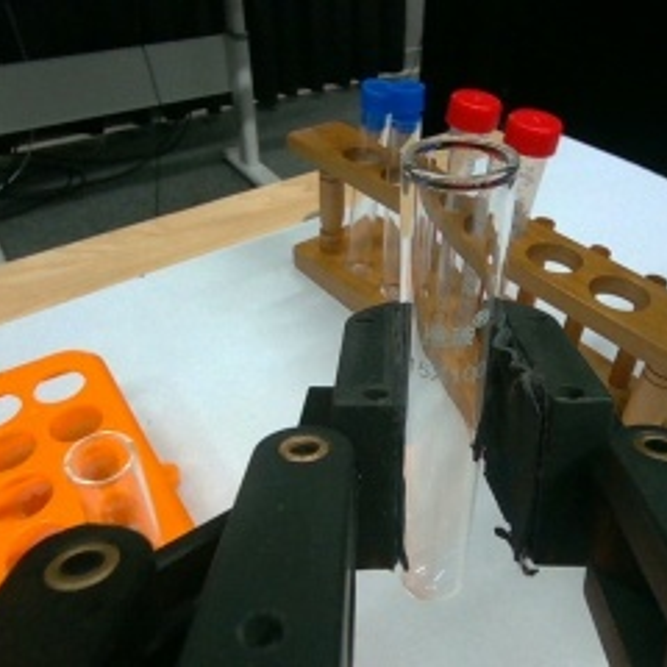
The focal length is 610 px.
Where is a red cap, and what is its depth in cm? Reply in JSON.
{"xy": [534, 126], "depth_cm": 22.5}
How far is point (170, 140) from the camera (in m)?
2.014
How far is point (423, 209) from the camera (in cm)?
6.6
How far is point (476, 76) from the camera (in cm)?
133.8
